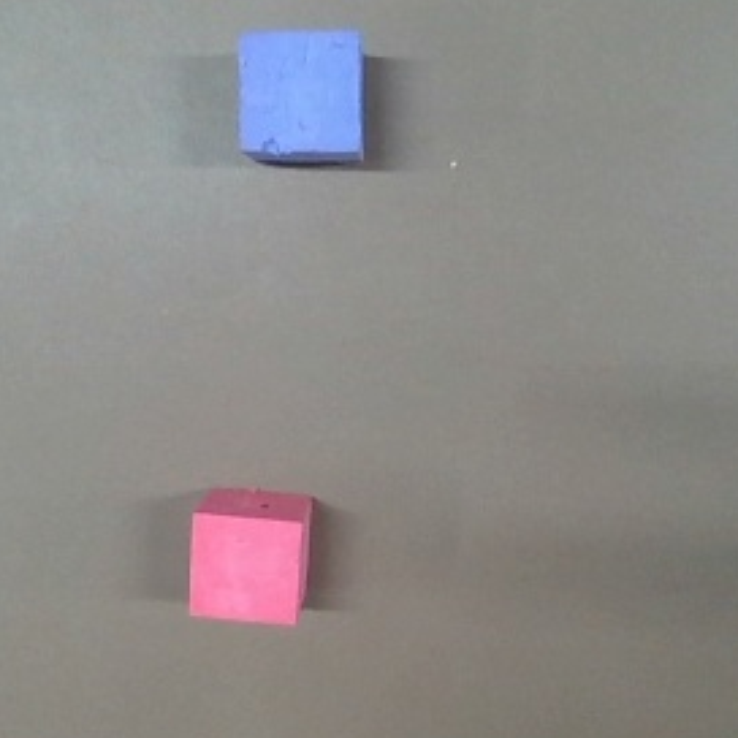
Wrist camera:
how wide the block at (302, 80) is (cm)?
6.2
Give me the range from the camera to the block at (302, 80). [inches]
20.8
